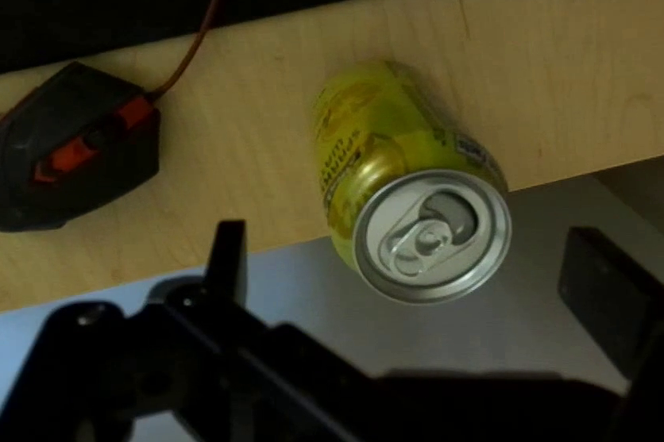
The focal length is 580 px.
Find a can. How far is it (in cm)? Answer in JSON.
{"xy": [413, 185], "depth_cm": 18.2}
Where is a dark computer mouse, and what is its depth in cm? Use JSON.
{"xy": [52, 157], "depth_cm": 26.8}
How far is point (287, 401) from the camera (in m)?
0.083
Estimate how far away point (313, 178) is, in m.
0.315
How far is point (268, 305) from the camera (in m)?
0.756
